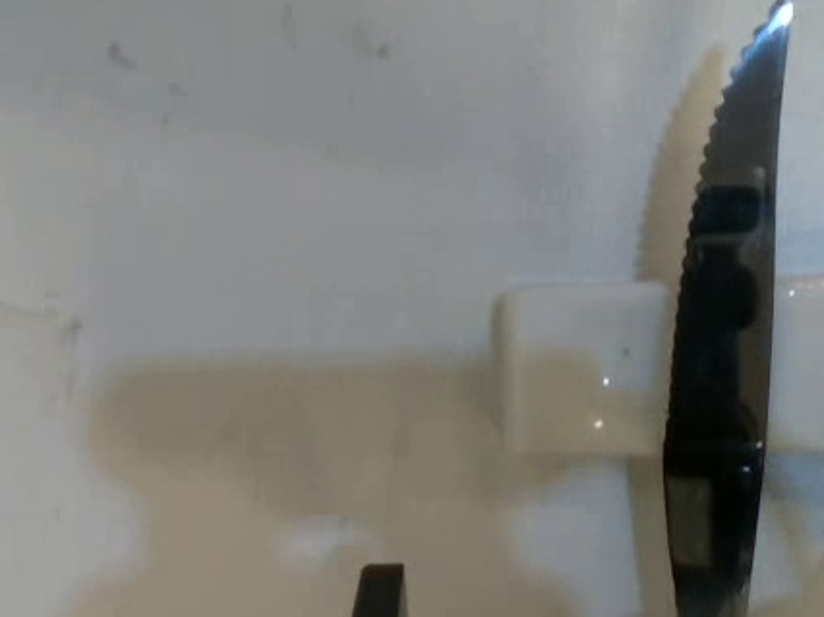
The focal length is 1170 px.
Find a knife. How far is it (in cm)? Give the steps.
Location: (724, 322)
Edges: (672, 383), (768, 389)
Apparent size = √((768 − 672)² + (389 − 383)²) = 96 px
True size ≈ 1.6 cm
Distance = focal length × true size ÷ apparent size = 1170 × 1.6 ÷ 96 = 19.5 cm
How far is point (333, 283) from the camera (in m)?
0.23
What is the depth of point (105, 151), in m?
0.23
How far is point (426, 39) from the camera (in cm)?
22.5
